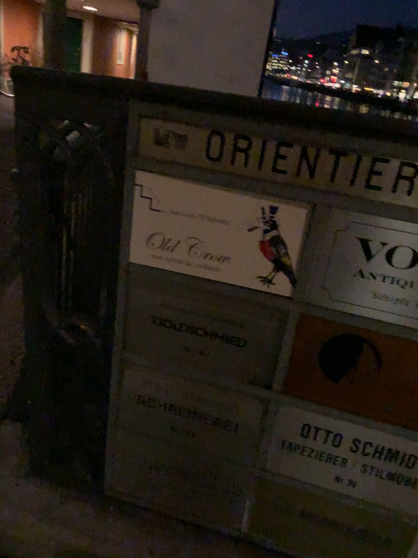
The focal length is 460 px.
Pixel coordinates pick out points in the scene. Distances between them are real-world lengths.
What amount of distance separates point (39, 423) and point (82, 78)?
2.92ft

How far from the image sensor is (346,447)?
36.3 inches

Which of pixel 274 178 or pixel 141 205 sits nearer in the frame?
pixel 274 178

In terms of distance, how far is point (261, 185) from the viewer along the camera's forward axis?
2.59ft

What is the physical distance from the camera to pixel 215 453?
1020 millimetres

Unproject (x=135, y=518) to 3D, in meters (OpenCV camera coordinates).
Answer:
(-0.18, 0.61, 1.15)

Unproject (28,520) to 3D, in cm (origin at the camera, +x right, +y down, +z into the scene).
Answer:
(-44, 61, 114)

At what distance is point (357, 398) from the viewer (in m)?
0.88

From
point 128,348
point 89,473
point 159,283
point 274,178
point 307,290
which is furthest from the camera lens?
point 89,473

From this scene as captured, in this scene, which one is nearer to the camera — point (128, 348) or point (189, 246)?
point (189, 246)

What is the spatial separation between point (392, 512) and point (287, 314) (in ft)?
1.58

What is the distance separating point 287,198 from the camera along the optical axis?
0.79 m

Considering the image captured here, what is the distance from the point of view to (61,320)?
1090mm

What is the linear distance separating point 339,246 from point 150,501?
79cm

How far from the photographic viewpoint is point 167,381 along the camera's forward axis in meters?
0.99

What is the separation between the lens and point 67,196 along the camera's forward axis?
1714 millimetres

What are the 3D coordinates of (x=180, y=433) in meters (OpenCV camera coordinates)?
(-0.06, 0.36, 1.03)

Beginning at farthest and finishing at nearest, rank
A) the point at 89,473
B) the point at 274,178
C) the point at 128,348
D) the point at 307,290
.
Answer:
1. the point at 89,473
2. the point at 128,348
3. the point at 307,290
4. the point at 274,178

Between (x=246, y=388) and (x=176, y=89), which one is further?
(x=246, y=388)

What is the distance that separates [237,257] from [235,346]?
7.6 inches

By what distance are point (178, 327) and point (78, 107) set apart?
0.46 meters

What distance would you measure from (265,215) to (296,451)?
50 centimetres

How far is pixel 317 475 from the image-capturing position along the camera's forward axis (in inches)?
38.0
